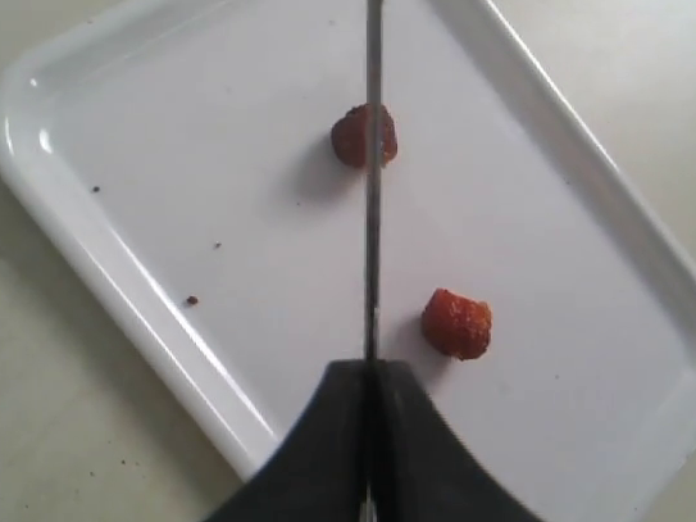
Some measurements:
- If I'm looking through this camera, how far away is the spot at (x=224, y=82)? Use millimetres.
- about 231 millimeters
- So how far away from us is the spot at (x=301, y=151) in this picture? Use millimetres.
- about 235 millimeters
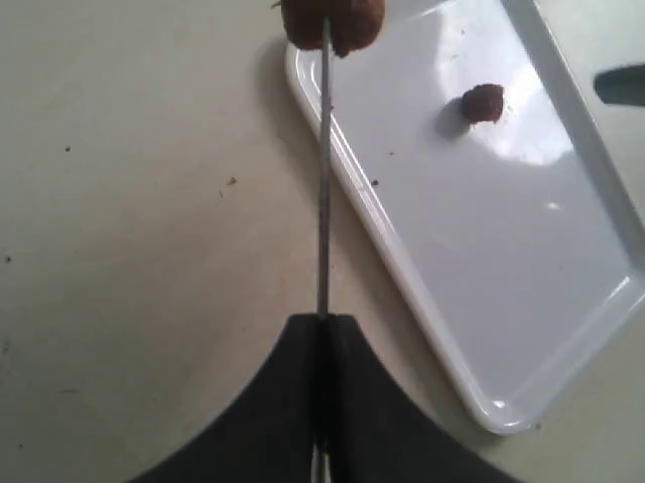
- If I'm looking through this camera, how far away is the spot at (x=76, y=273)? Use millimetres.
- about 212 millimeters
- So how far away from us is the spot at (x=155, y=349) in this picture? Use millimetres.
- about 221 millimeters
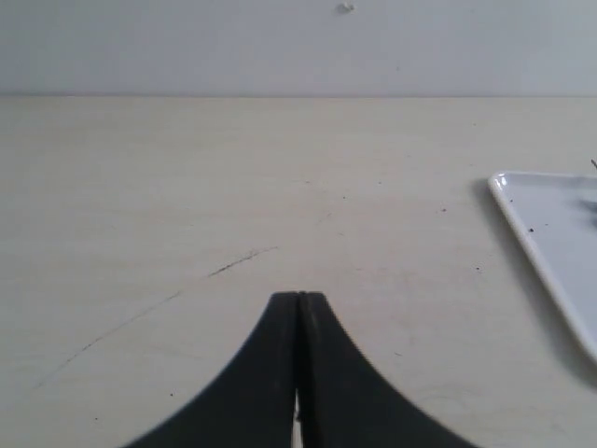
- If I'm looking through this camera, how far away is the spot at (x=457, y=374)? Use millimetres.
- about 303 millimeters
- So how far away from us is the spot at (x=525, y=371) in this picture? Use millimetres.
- about 307 millimeters
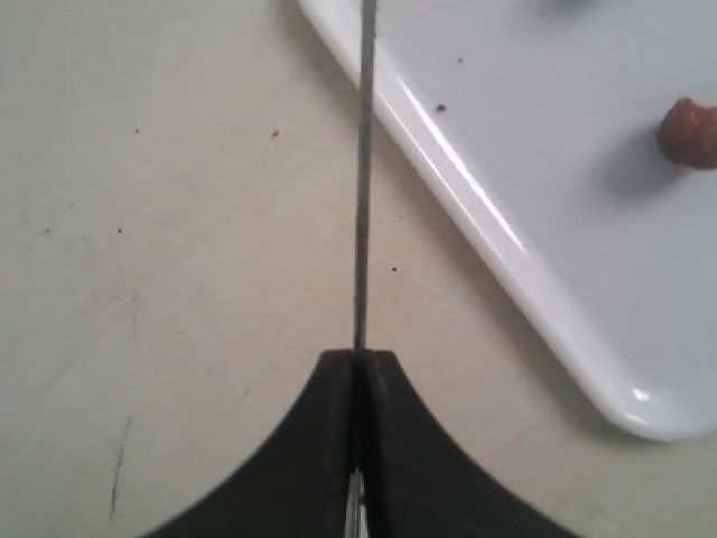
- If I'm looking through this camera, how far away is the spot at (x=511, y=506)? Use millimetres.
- about 66 millimeters
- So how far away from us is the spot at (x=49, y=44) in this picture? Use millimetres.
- about 275 millimeters
